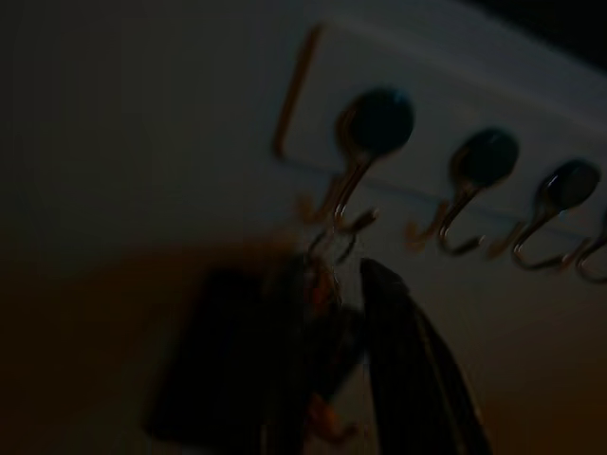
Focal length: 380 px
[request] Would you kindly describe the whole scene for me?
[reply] The photo is very dim and shows a pale board with a row of metal hooks with dark round knobs, mounted on a plain wall. A ring with some dark and reddish items hangs near the leftmost hook. The dark fingers of a gripper reach up from the bottom of the view towards it.
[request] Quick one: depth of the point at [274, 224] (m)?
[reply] It's about 0.136 meters away.
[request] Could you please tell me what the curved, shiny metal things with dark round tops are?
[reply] Wall hooks
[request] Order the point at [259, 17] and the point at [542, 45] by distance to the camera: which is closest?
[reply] That's the point at [259, 17].
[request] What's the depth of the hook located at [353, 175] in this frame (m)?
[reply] Around 0.132 meters.
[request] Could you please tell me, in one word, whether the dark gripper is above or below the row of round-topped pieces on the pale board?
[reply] Below
